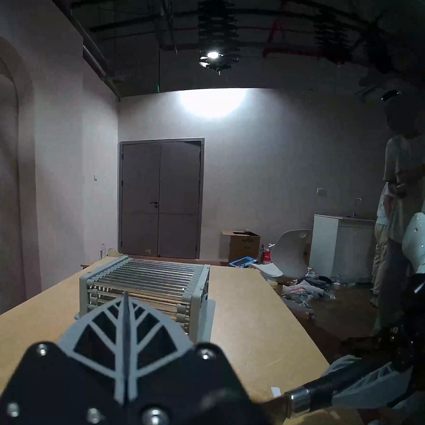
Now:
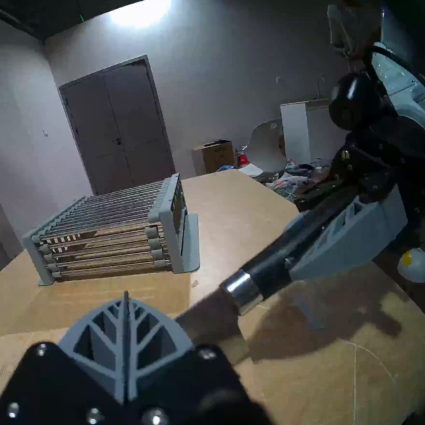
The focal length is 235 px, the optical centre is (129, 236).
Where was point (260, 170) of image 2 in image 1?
[280, 272]
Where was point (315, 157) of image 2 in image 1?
[336, 273]
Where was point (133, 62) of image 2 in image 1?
[191, 141]
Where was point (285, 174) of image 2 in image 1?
[304, 281]
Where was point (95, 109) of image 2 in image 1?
[145, 171]
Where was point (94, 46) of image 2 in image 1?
[161, 117]
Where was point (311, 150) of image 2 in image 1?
[334, 266]
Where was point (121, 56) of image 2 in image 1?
[181, 133]
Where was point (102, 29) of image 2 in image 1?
[173, 104]
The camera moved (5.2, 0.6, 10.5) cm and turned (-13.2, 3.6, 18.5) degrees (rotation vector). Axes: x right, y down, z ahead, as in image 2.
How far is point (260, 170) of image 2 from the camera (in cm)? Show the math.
Match in image 1: (280, 272)
Lens distortion: too large to triangulate
Estimated depth ≈ 186.2 cm
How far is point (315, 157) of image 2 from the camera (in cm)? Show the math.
Match in image 1: (336, 273)
Lens distortion: too large to triangulate
Estimated depth ≈ 286.2 cm
